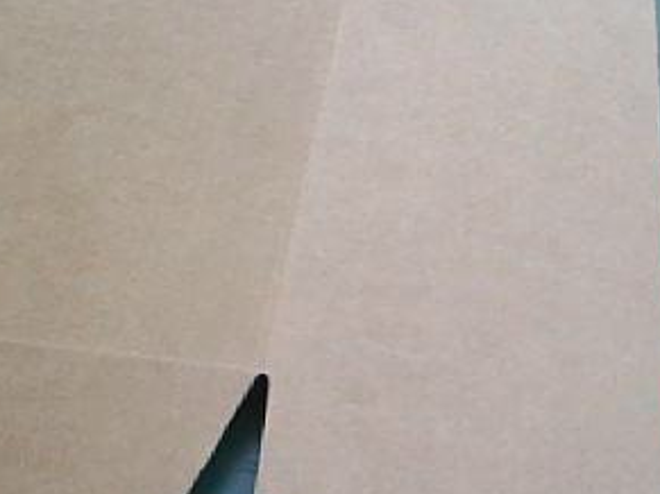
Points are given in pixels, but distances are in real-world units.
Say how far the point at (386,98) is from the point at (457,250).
6.3 cm
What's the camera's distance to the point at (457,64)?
36.3 cm
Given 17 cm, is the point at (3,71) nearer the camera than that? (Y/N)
N
